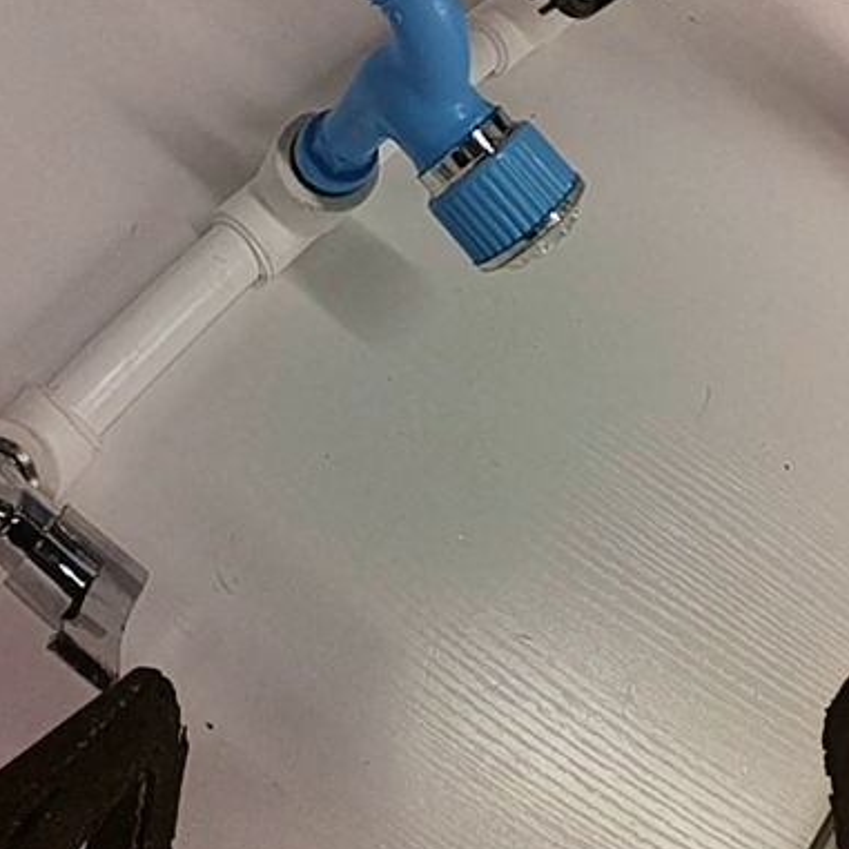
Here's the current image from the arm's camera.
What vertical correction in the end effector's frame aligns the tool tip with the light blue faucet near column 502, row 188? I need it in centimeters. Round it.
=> up: 4
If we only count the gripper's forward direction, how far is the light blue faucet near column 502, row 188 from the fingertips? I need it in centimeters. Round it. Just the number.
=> 13
